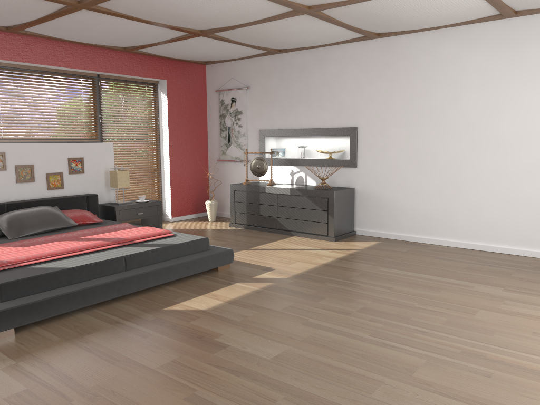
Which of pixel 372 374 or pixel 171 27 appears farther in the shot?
pixel 171 27

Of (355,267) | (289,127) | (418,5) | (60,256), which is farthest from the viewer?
(289,127)

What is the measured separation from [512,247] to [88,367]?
14.0 feet

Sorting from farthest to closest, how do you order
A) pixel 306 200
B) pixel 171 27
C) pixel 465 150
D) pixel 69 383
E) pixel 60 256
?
1. pixel 306 200
2. pixel 465 150
3. pixel 171 27
4. pixel 60 256
5. pixel 69 383

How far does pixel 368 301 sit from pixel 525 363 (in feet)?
3.86

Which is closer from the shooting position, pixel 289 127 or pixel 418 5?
pixel 418 5

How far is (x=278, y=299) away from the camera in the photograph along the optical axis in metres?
3.57

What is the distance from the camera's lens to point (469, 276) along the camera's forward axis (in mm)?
4125

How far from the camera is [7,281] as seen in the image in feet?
9.91

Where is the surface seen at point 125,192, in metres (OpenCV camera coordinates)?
(-2.06, -0.14, 6.64)

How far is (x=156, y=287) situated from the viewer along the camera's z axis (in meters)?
3.90

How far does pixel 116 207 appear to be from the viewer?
5.71 meters

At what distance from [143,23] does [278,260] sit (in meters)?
2.71

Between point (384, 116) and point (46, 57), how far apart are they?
13.3 ft

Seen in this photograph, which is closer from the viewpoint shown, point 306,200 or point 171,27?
point 171,27

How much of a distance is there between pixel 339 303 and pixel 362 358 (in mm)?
894

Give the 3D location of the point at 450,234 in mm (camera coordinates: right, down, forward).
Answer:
(2045, 361, 5295)

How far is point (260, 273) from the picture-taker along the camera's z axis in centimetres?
428

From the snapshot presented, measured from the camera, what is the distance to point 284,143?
693 centimetres

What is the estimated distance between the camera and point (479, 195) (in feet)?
16.6

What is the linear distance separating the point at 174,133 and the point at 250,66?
1509 millimetres

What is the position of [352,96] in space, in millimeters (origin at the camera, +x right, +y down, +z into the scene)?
(1037, -1336, 5879)

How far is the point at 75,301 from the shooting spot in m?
3.22
